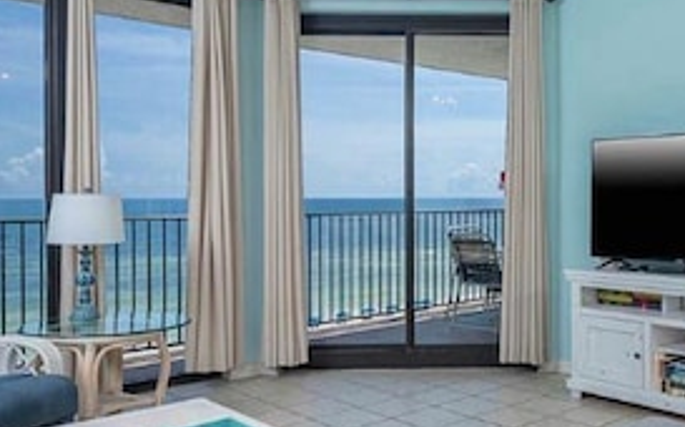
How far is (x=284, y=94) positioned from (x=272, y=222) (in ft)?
2.60

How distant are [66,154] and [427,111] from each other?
2.20 m

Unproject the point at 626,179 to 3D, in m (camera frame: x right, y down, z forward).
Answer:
(1.55, -0.19, 4.04)

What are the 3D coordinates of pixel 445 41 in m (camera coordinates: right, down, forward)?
(0.78, -1.25, 5.69)

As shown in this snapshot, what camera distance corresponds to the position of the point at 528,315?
15.5 feet

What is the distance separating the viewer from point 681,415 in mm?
3592

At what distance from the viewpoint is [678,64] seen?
409cm

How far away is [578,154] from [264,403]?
2.39 meters

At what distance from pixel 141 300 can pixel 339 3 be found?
2408 mm

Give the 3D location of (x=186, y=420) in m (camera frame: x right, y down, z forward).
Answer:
(-0.47, 0.66, 2.55)

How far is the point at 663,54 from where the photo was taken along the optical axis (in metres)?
4.17

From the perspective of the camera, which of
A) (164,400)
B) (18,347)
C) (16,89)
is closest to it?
(18,347)

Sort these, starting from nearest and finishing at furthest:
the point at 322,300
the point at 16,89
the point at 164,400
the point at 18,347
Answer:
1. the point at 18,347
2. the point at 164,400
3. the point at 16,89
4. the point at 322,300

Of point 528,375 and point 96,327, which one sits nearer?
point 96,327

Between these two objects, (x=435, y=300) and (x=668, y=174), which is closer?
(x=668, y=174)

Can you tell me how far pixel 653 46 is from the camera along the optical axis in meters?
4.23

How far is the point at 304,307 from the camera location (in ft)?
16.5

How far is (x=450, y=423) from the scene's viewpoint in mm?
3742

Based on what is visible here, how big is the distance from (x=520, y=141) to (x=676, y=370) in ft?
5.83

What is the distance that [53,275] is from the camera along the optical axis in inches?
178

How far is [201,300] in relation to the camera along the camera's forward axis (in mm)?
4787

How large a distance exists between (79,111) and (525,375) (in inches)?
115

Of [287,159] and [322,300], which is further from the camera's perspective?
[322,300]
